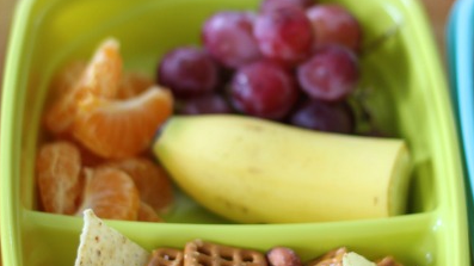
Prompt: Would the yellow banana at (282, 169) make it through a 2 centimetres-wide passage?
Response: no

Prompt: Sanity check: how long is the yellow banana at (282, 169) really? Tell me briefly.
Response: My estimate is 9.6 centimetres.

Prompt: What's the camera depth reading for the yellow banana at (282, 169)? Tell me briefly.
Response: The camera is 54.1 centimetres from the yellow banana at (282, 169).

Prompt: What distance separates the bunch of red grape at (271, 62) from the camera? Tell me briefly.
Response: About 56.8 centimetres.

